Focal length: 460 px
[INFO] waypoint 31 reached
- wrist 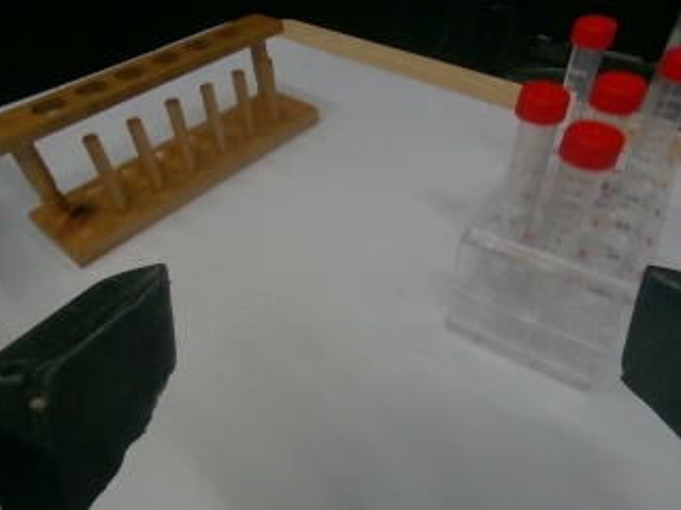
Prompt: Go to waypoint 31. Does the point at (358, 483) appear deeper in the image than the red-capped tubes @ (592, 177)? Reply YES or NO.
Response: YES.

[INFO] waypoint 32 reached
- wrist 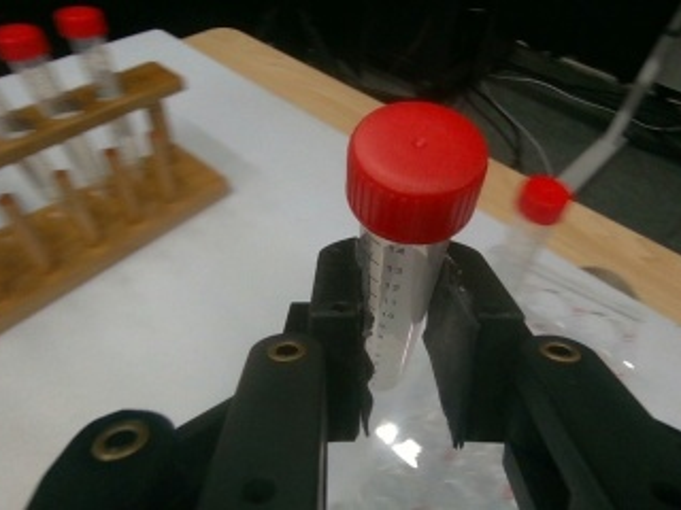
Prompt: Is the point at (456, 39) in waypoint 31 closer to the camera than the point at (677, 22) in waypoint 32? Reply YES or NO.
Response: NO.

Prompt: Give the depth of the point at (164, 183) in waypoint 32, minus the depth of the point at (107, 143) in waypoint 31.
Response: -4.3 inches.

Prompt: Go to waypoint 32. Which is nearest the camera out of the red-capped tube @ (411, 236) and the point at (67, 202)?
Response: The red-capped tube @ (411, 236).

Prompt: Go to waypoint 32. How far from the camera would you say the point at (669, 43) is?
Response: Around 49.1 inches.

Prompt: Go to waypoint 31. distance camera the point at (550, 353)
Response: Around 9.1 inches.

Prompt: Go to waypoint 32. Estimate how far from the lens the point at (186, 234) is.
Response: Around 13.2 inches.

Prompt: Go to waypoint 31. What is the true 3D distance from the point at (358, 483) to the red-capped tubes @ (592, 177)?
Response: Around 6.4 inches.

